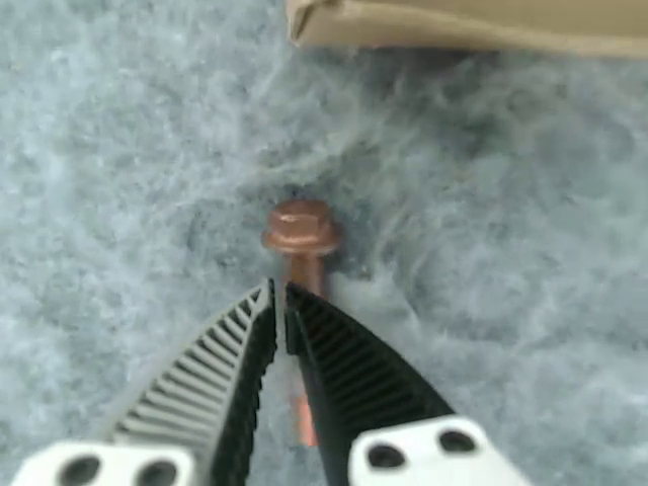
How far back from the lens is the bolt at pixel (302, 230)?
Answer: Approximately 4.6 inches
How far back from the lens is pixel (95, 289)?
Answer: Approximately 4.8 inches
How far back from the lens is pixel (18, 255)?
Answer: Approximately 4.6 inches
